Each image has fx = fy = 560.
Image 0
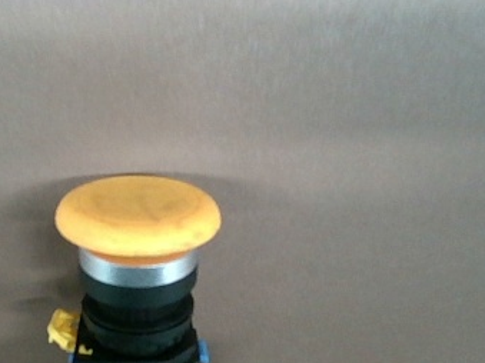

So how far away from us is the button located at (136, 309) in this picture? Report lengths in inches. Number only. 5.0
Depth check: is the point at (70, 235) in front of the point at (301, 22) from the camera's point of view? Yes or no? Yes.
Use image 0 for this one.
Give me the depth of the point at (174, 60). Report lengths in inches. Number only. 5.5
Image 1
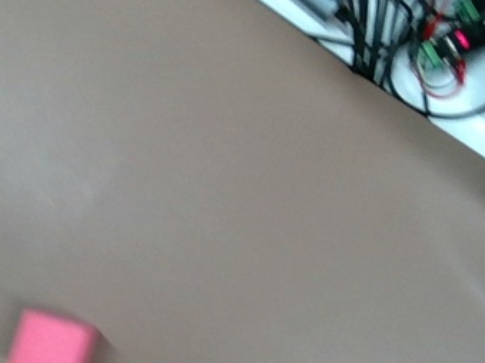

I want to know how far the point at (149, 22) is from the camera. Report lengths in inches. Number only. 24.5
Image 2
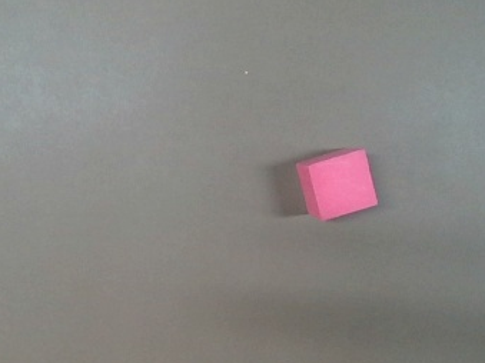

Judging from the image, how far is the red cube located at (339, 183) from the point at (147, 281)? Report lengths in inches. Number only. 9.5
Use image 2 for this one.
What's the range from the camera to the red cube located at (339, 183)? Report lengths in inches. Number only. 22.9
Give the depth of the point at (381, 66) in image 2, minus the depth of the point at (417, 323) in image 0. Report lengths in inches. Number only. 18.0
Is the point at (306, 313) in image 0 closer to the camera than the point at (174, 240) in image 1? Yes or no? Yes.
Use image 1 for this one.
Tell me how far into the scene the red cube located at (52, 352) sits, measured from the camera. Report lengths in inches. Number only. 18.8
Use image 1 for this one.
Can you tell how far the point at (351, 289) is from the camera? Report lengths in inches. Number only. 22.7
